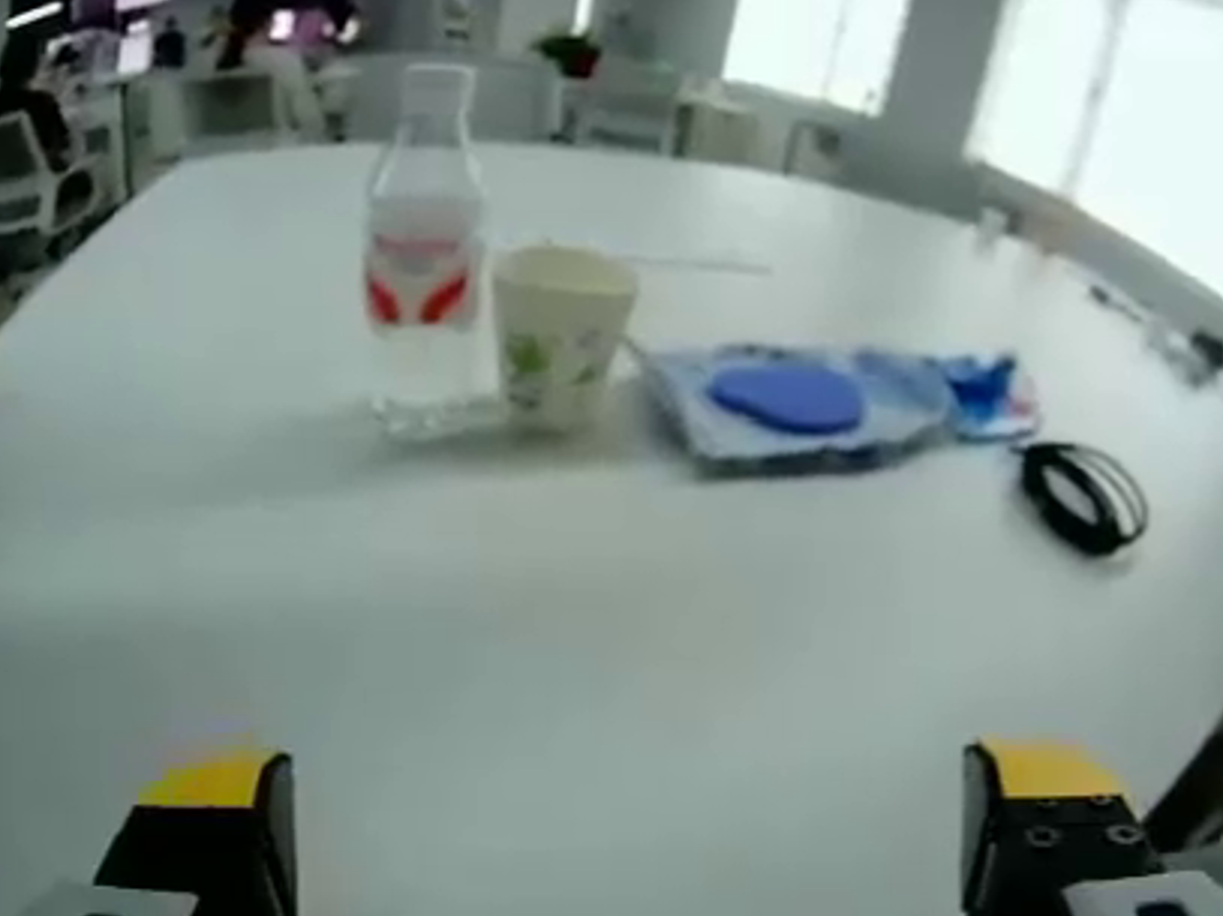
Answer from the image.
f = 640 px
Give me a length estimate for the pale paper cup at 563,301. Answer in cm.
9.7 cm.
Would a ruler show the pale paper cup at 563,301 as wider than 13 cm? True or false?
False.
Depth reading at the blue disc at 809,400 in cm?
38.1 cm.
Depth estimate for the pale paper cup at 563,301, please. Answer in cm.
27.7 cm.
